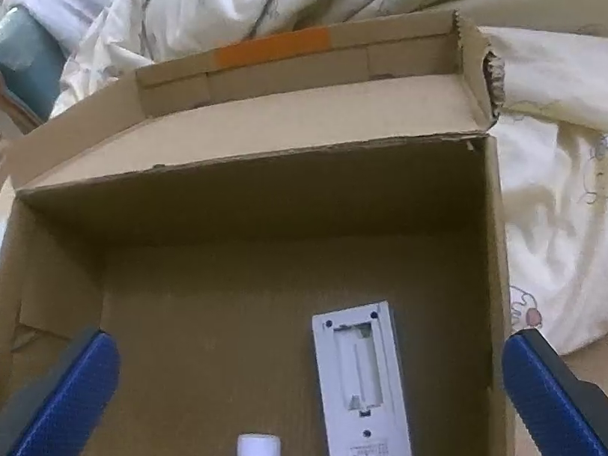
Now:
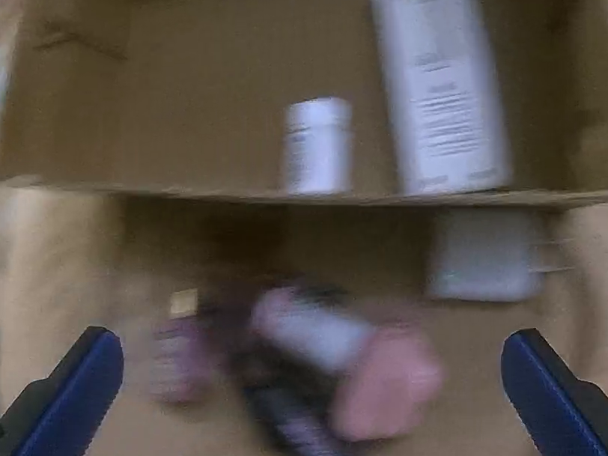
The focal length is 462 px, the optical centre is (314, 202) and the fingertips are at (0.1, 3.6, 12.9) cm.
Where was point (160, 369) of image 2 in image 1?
out of view
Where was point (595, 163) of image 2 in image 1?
out of view
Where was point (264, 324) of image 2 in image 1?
out of view
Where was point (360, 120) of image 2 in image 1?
[297, 454]
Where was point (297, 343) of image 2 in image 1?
out of view
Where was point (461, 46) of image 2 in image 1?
[383, 393]
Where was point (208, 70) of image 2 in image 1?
[167, 379]
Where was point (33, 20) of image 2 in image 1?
[5, 321]
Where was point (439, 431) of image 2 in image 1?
out of view
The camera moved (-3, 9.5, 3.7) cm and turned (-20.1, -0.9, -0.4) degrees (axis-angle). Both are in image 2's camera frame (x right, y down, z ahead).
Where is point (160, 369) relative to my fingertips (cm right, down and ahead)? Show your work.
In image 1: out of view, so can't triangulate
Estimated depth: about 23.3 cm
Right of the camera: about -8.5 cm
Down from the camera: about 9.2 cm
Offset = (right, down, depth) - fingertips = (-8.5, 9.2, 23.3) - (0.1, 3.6, 12.9) = (-8.6, 5.6, 10.4) cm
Between the fingers? no
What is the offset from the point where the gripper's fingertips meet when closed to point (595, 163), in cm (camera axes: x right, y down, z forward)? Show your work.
In image 1: out of view, so can't triangulate
Estimated depth: about 15.0 cm
Right of the camera: about 10.6 cm
Down from the camera: about -1.5 cm
Offset = (right, down, depth) - fingertips = (10.6, -1.5, 15.0) - (0.1, 3.6, 12.9) = (10.5, -5.1, 2.1) cm
Between the fingers? no
